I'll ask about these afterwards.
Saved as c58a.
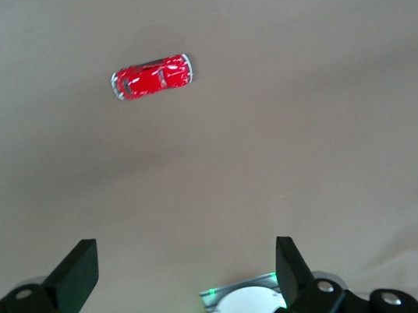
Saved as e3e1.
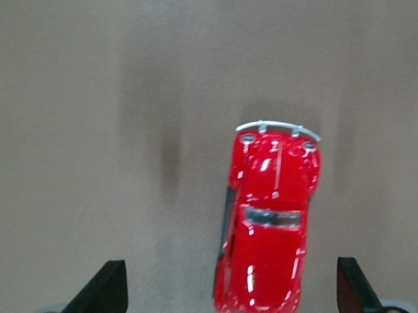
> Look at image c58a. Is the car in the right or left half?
left
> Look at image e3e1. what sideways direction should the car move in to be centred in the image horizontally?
left
